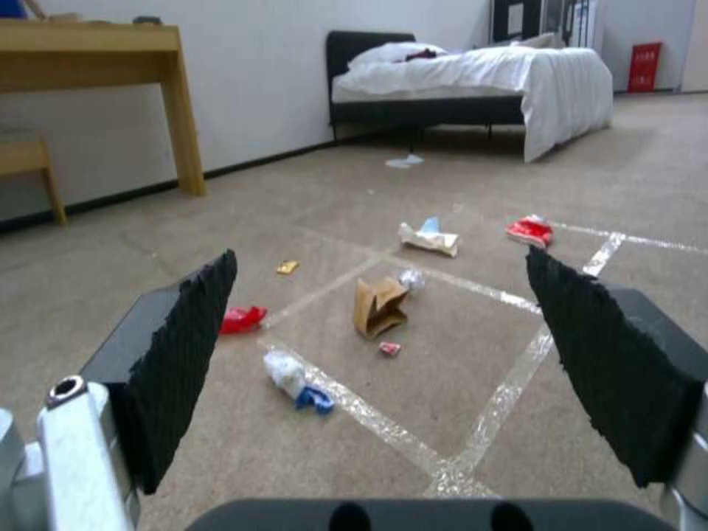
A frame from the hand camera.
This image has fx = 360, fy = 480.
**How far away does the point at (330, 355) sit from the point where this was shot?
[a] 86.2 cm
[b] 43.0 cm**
[a] 86.2 cm

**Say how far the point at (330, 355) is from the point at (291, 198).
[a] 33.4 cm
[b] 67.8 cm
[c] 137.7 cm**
[c] 137.7 cm

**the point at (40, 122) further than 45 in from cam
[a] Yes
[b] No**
[a] Yes

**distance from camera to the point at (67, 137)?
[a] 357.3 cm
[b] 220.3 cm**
[b] 220.3 cm

